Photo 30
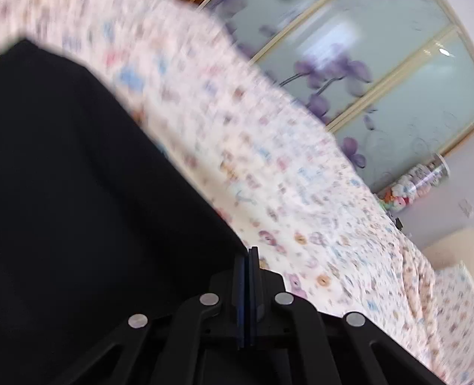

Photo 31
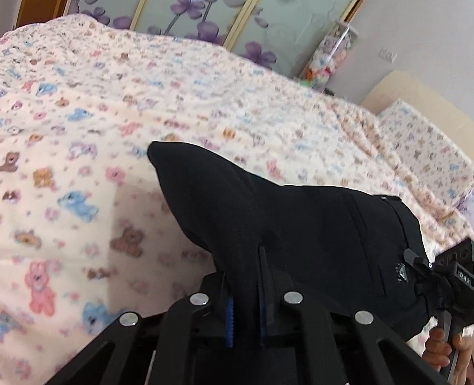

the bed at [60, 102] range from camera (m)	0.30
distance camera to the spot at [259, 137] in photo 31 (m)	0.48
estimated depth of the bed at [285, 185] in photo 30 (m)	0.45
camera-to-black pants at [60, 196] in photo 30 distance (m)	0.13
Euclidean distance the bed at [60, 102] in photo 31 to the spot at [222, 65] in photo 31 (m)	0.71
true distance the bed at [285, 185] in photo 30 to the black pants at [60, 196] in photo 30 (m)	0.39
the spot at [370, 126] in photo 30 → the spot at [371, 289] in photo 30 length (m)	1.63
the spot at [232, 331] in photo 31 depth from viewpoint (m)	0.07
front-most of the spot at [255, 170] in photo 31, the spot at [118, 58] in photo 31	spot at [255, 170] in photo 31
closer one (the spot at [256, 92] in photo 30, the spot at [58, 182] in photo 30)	spot at [58, 182] in photo 30
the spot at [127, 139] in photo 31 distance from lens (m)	0.32
